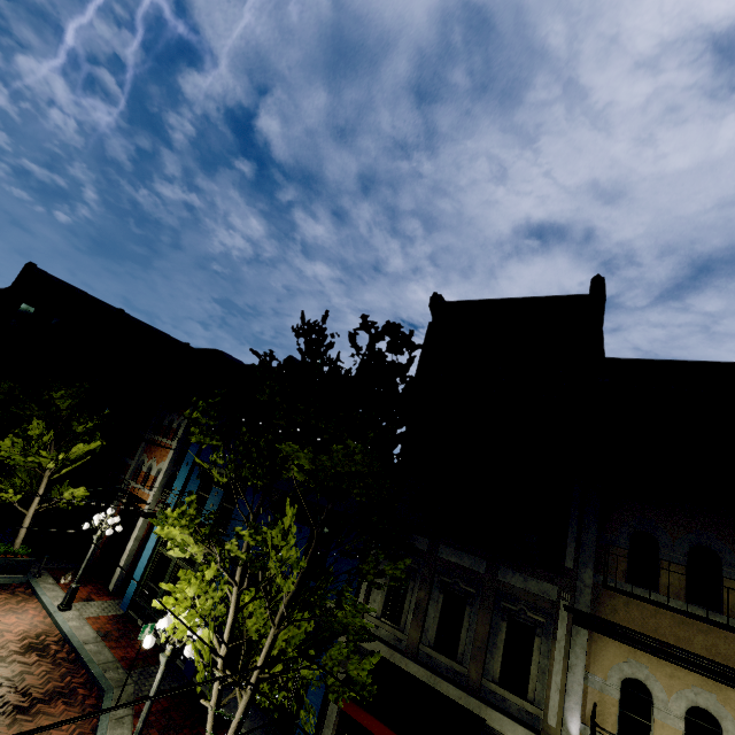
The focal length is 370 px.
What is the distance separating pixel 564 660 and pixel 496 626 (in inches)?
58.2

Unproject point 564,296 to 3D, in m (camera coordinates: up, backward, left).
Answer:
(2.07, -10.76, -5.77)

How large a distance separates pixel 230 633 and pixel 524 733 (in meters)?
6.56

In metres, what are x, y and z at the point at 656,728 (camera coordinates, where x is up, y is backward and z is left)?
(-6.80, -6.92, -5.44)

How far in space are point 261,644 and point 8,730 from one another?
6.08 m

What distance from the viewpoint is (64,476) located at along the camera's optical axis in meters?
22.1

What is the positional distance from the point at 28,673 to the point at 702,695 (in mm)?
16446

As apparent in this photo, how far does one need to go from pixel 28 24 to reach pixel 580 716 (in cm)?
13074

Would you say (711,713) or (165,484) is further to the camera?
(165,484)

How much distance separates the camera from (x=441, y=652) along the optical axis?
9141mm

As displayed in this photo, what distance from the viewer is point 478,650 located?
8625mm

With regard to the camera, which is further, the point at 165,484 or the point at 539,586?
the point at 165,484

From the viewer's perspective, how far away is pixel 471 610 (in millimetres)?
9164

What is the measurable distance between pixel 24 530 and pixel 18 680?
756 centimetres

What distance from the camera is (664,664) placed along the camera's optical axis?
7.20 m

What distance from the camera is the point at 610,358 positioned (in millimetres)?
9508

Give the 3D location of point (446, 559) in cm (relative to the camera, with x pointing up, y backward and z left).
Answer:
(-512, -978, -209)

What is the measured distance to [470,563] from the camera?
952cm

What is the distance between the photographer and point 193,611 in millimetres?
7422

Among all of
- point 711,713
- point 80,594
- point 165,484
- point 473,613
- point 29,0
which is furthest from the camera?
point 29,0

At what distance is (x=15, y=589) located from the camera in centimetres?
1441

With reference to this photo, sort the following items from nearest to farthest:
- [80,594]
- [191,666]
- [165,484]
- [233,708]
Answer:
[233,708] → [191,666] → [80,594] → [165,484]

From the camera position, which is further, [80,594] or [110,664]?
[80,594]
